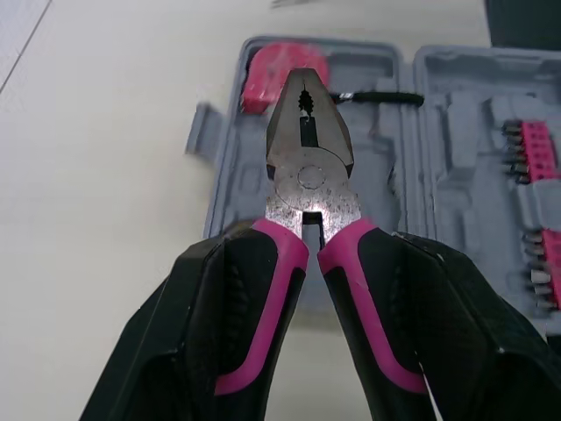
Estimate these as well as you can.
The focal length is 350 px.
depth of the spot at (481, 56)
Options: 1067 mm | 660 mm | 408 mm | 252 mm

252 mm

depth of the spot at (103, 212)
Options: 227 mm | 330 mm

227 mm

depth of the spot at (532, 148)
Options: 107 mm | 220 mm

220 mm

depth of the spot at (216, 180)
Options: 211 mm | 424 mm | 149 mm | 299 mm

211 mm

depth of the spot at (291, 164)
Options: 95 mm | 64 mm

95 mm

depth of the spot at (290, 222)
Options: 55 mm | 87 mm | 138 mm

87 mm

